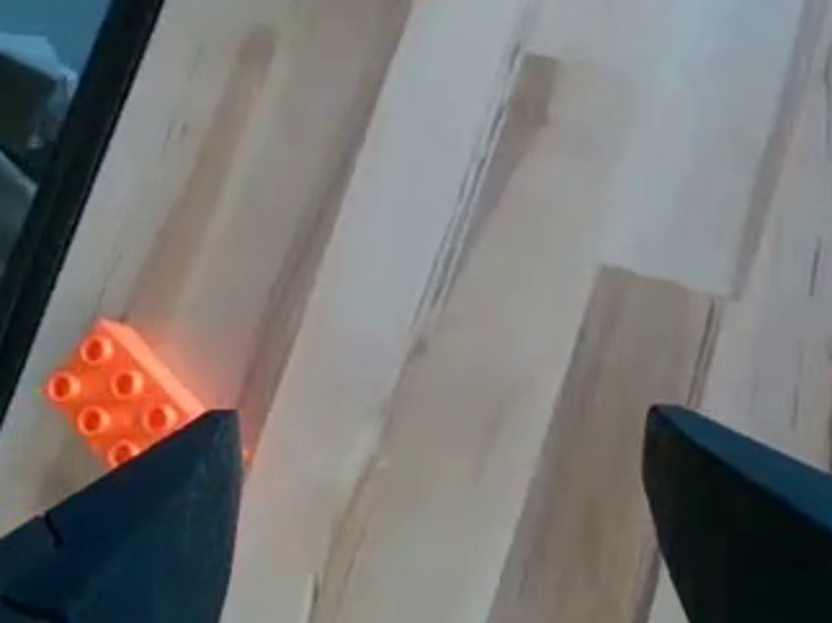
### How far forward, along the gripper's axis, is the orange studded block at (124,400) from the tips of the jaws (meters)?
0.147 meters

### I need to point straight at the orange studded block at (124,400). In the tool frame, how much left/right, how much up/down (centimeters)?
left: 9.1 centimeters, then down: 7.1 centimeters

